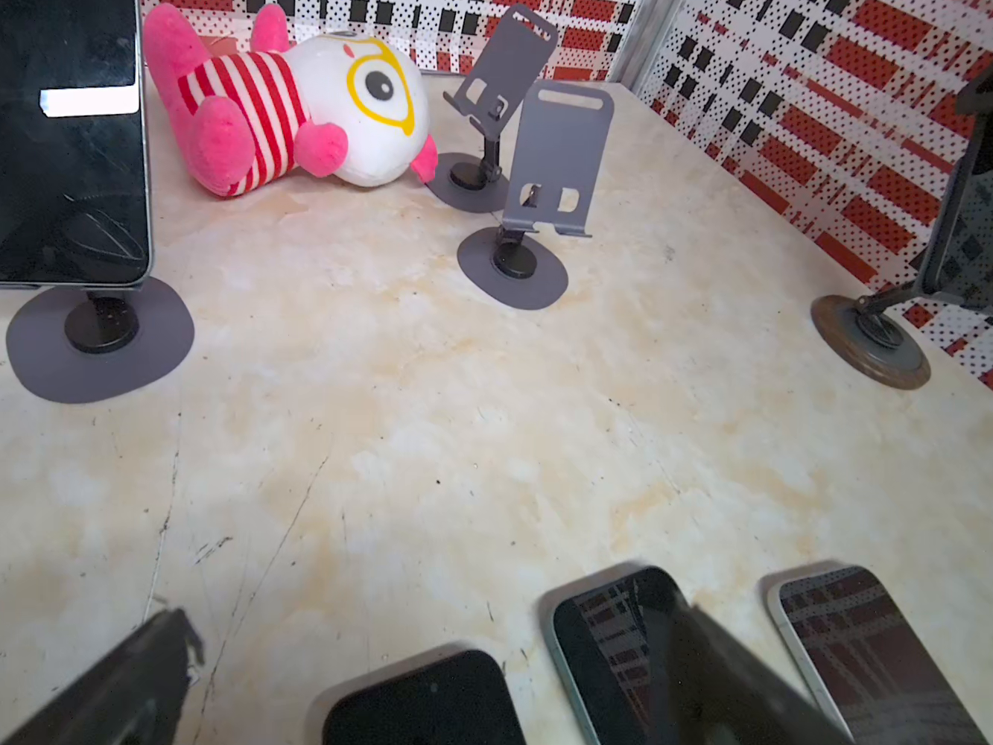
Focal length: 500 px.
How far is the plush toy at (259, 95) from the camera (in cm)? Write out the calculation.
Physical size ≈ 17.4 cm
Edge pixels: (164, 103), (421, 84)
Size in pixels = √((421 - 164)² + (103 - 84)²) = 258 px
Depth = focal length × physical size / size in pixels = 500 × 17.4 / 258 = 33.7 cm
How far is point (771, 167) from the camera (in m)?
0.60
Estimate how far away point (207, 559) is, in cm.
21.1
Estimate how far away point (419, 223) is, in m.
0.39
